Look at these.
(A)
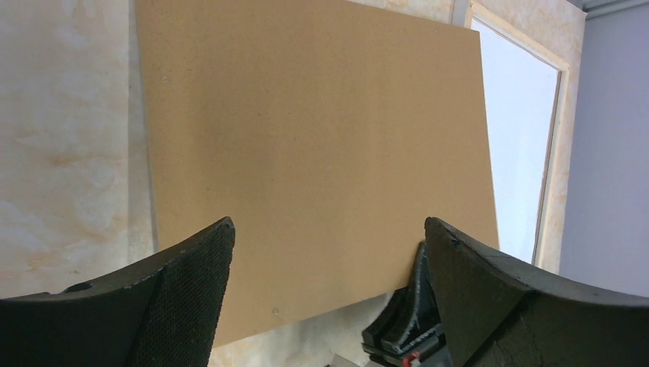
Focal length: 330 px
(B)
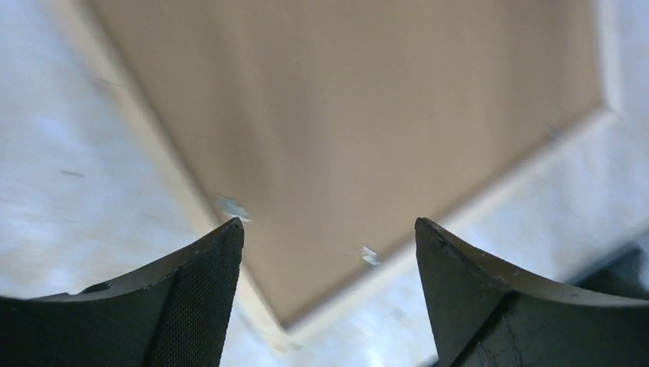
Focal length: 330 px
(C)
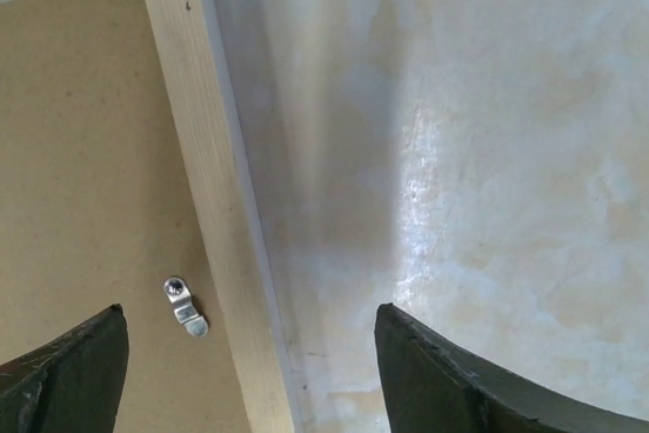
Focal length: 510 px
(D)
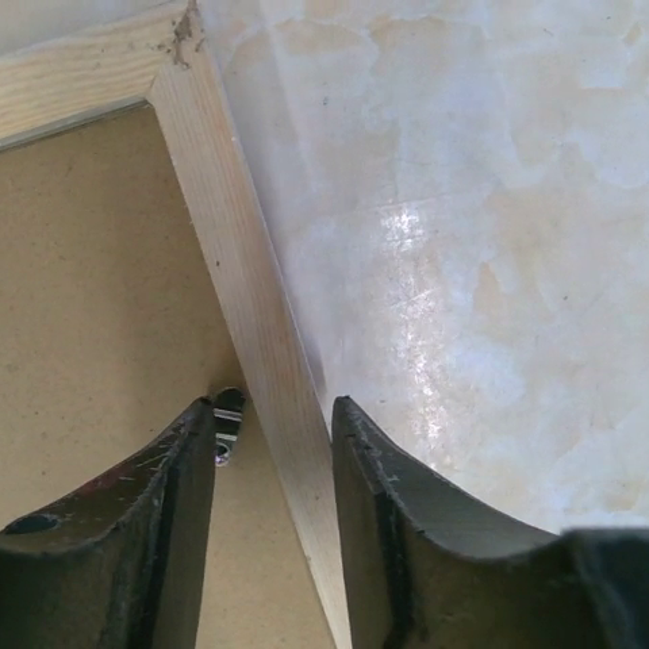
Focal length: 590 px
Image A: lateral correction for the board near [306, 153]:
0.02 meters left
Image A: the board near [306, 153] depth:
0.31 meters
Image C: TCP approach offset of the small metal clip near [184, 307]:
0.02 meters
